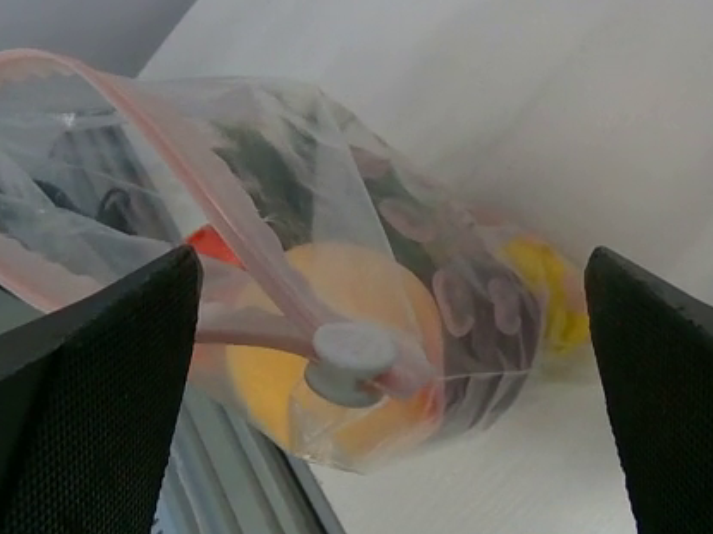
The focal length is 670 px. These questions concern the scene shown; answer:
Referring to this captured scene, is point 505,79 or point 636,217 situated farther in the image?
point 505,79

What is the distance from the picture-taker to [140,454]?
118 mm

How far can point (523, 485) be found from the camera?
37.9 centimetres

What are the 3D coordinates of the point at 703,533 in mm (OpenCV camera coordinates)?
(49, 38, 95)

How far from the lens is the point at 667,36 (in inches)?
15.91

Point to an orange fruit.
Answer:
(332,304)

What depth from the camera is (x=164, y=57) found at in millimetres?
788

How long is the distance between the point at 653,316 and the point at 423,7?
0.49 m

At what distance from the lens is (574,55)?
1.450 ft

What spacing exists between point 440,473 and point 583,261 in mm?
154

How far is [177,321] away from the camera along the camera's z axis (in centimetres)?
13.2

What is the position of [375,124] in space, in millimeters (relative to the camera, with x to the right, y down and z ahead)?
(14, -120, 534)

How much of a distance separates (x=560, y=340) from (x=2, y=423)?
31.4 centimetres

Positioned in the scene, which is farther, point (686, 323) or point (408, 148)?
point (408, 148)

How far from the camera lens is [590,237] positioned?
15.64 inches

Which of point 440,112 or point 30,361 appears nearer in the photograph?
point 30,361

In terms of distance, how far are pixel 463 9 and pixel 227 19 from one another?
322mm

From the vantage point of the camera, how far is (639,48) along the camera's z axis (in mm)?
413
